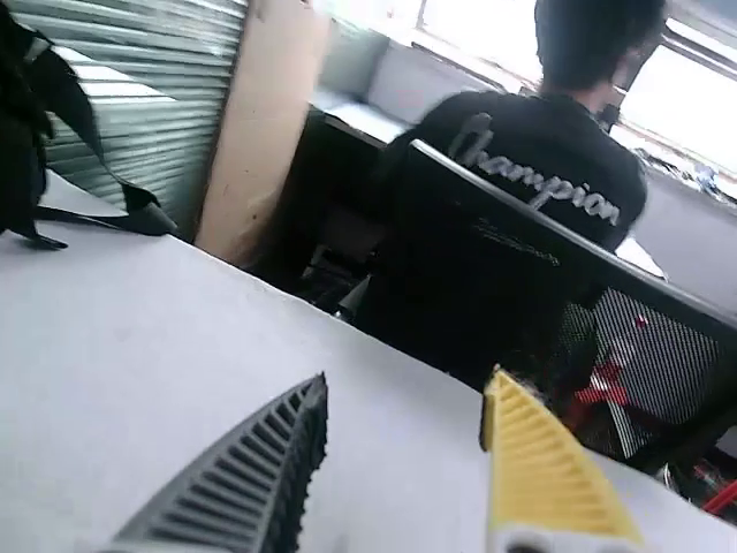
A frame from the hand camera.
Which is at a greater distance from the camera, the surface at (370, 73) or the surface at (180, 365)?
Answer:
the surface at (370, 73)
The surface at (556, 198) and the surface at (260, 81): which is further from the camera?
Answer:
the surface at (260, 81)
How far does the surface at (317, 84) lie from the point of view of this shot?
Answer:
162.4 cm
